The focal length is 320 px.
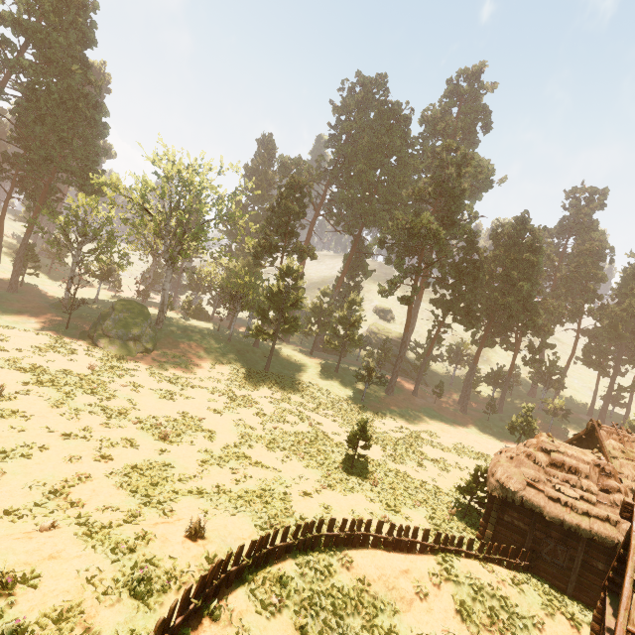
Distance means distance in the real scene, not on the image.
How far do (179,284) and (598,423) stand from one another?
7125 centimetres

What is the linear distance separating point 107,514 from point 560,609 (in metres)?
19.5

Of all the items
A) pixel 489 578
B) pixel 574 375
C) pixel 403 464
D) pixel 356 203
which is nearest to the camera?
pixel 489 578

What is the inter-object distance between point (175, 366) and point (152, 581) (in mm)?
26436

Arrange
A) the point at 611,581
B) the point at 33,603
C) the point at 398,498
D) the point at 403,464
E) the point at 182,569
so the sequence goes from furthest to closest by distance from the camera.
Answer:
1. the point at 403,464
2. the point at 398,498
3. the point at 611,581
4. the point at 182,569
5. the point at 33,603

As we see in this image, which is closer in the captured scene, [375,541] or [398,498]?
[375,541]

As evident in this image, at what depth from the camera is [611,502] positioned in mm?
15555

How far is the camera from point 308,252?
41.7m

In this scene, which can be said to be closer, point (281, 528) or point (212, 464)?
point (281, 528)

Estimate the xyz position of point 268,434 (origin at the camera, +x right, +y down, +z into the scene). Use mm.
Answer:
(-3647, 8658, 23578)

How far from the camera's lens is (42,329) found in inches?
1272

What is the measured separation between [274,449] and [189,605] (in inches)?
518

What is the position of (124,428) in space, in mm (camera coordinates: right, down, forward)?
(-11349, 6506, 18672)

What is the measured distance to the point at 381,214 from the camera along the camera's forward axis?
170ft

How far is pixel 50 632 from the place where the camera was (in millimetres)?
6746

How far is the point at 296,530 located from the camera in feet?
40.6

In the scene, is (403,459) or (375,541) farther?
(403,459)

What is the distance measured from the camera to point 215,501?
1409cm

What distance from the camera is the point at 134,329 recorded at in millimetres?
34250

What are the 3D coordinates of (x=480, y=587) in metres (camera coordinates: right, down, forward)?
(7.18, 11.89, 13.96)

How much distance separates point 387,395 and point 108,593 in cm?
3897

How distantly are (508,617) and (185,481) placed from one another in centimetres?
1535

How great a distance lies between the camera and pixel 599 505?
51.2 feet
